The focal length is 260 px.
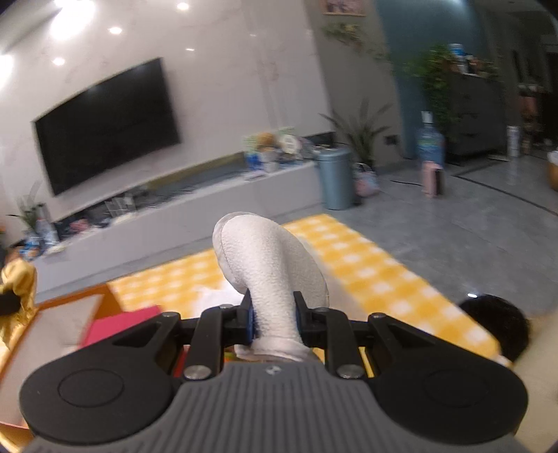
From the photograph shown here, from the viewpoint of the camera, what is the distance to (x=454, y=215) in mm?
1302

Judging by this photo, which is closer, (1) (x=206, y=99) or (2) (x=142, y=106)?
(2) (x=142, y=106)

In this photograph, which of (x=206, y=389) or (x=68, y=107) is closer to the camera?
(x=206, y=389)

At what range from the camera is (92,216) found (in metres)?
1.746

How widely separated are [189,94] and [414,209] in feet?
5.672

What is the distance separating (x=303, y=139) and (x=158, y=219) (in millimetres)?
1229

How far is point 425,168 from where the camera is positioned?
1.571 m

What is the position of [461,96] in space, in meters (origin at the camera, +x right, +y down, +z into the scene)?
(1.791, -1.333, 1.765)

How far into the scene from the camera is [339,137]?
2.015 meters

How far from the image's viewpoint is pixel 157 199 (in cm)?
184.7

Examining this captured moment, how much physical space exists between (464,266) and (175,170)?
6.250 feet

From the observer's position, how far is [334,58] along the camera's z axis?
174.9 cm

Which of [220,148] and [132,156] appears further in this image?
[220,148]

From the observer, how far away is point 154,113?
1.517m

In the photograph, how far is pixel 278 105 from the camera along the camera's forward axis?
1.807 metres

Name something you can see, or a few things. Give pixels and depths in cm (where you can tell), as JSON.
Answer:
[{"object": "black bin", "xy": [499, 324]}, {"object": "orange-rimmed tray", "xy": [52, 313]}, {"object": "red box", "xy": [118, 324], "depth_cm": 26.1}]

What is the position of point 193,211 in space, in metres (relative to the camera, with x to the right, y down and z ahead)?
(-0.554, -0.160, 1.704)

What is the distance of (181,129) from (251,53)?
2.544ft
